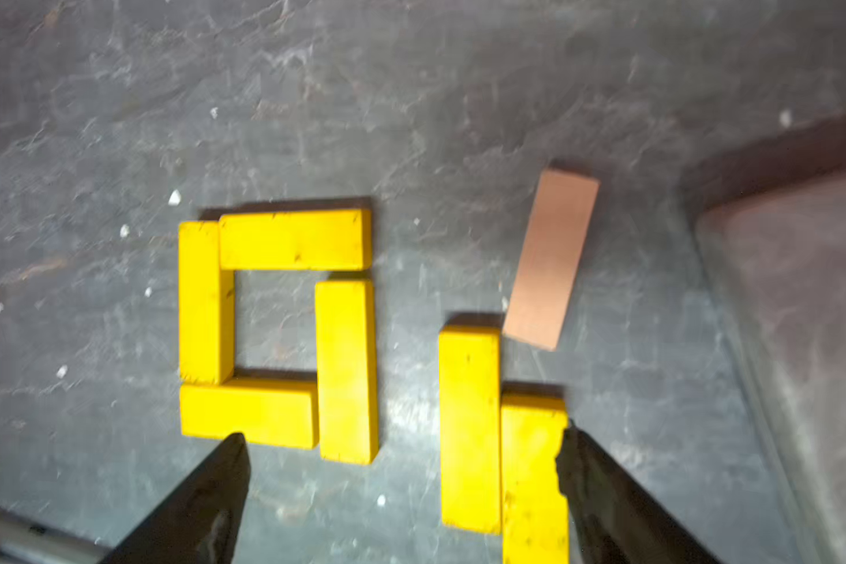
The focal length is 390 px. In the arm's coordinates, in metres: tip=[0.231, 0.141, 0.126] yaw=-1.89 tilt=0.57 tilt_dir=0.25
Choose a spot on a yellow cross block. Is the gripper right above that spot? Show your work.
Yellow cross block: pixel (344, 299)
Going straight down, the gripper lands at: (472, 350)
Offset right in the image ≈ -0.068 m
Offset up in the image ≈ 0.021 m
Image right, in the arm's axes = (cos(yaw), sin(yaw)) = (cos(-1.89), sin(-1.89)) = (-0.314, -0.949)
Image up, in the arm's axes = (-sin(yaw), cos(yaw)) = (0.949, -0.314)
Move = offset right × image right + offset up × image up = -0.068 × (-0.314, -0.949) + 0.021 × (0.949, -0.314) = (0.041, 0.058) m
Target = tip + move = (0.231, 0.141) + (0.041, 0.058) = (0.272, 0.199) m
Length of the move = √(0.041² + 0.058²) = 0.071 m
Lined up (within 0.02 m)? 0.071 ≥ 0.02, so no
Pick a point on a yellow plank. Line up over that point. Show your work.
Yellow plank: pixel (206, 284)
Going straight down, the gripper lands at: (472, 350)
Offset right in the image ≈ -0.160 m
Offset up in the image ≈ 0.024 m
Image right, in the arm's axes = (cos(yaw), sin(yaw)) = (cos(-1.89), sin(-1.89)) = (-0.314, -0.949)
Image up, in the arm's axes = (-sin(yaw), cos(yaw)) = (0.949, -0.314)
Move = offset right × image right + offset up × image up = -0.160 × (-0.314, -0.949) + 0.024 × (0.949, -0.314) = (0.073, 0.144) m
Target = tip + move = (0.231, 0.141) + (0.073, 0.144) = (0.304, 0.285) m
Length of the move = √(0.073² + 0.144²) = 0.161 m
Lined up before the move (within 0.02 m)? 0.161 ≥ 0.02, so no
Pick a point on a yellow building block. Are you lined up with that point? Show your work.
Yellow building block: pixel (467, 344)
Going straight down, the gripper lands at: (472, 350)
Offset right in the image ≈ -0.002 m
Offset up in the image ≈ 0.003 m
Image right, in the arm's axes = (cos(yaw), sin(yaw)) = (cos(-1.89), sin(-1.89)) = (-0.314, -0.949)
Image up, in the arm's axes = (-sin(yaw), cos(yaw)) = (0.949, -0.314)
Move = offset right × image right + offset up × image up = -0.002 × (-0.314, -0.949) + 0.003 × (0.949, -0.314) = (0.003, 0.001) m
Target = tip + move = (0.231, 0.141) + (0.003, 0.001) = (0.234, 0.142) m
Length of the move = √(0.003² + 0.001²) = 0.003 m
Lined up (within 0.02 m)? 0.003 < 0.02, so yes
